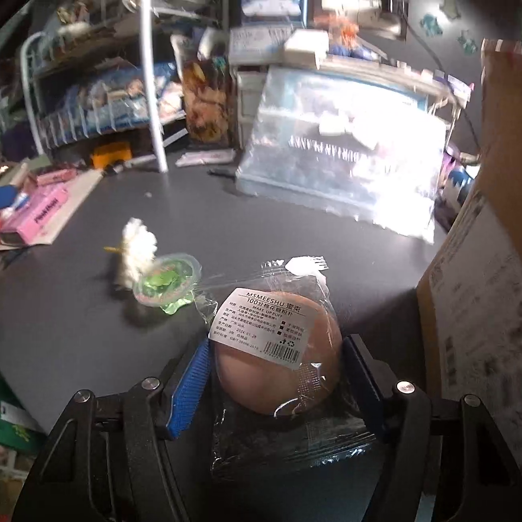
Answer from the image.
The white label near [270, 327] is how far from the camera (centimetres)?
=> Somewhere near 11.3 cm.
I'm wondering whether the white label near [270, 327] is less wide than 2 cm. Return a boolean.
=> False
